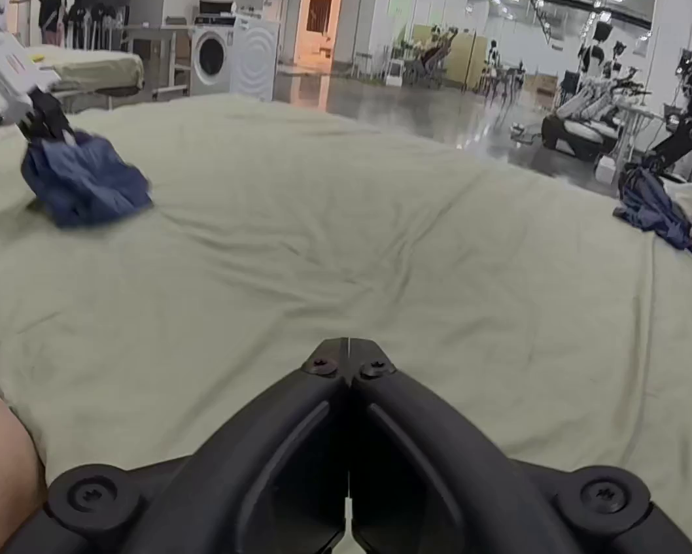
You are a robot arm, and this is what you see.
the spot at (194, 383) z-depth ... 0.293 metres
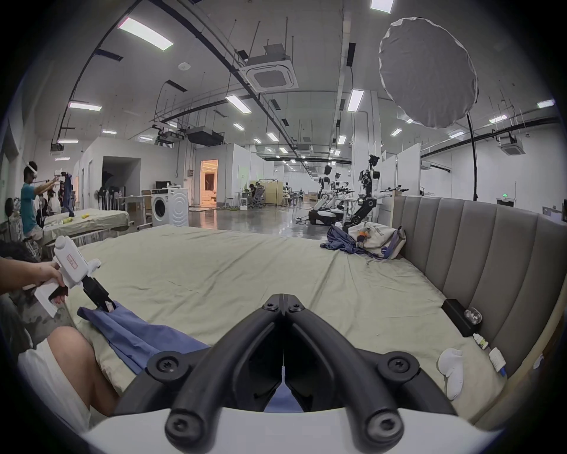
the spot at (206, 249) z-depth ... 0.831 metres
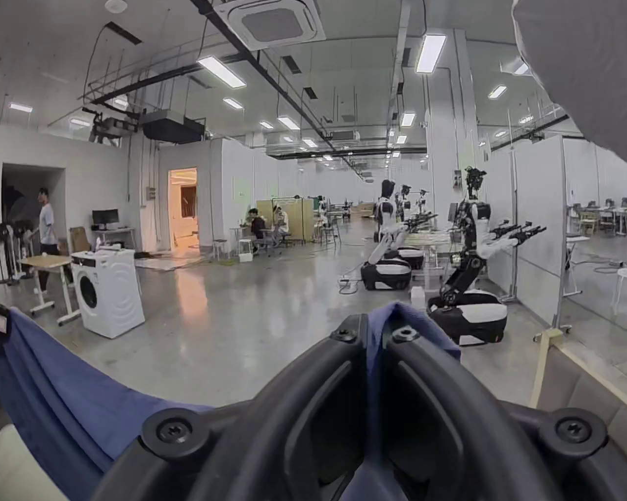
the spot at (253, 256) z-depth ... 6.762 metres
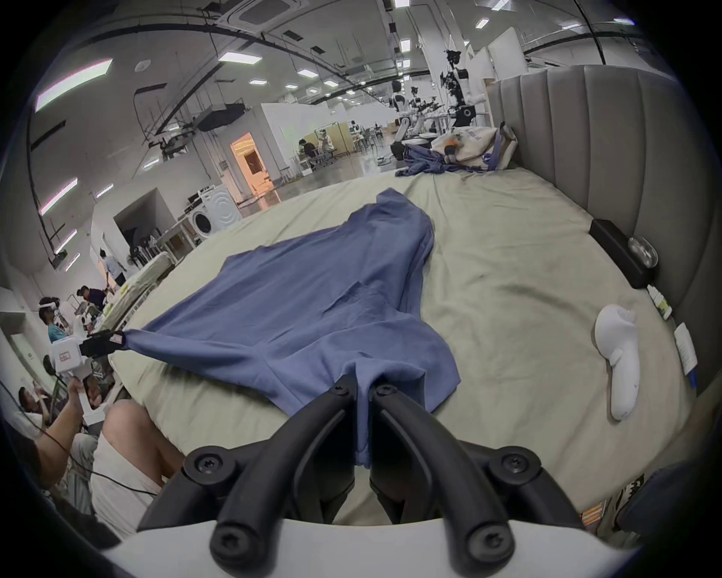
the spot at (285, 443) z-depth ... 0.057 metres
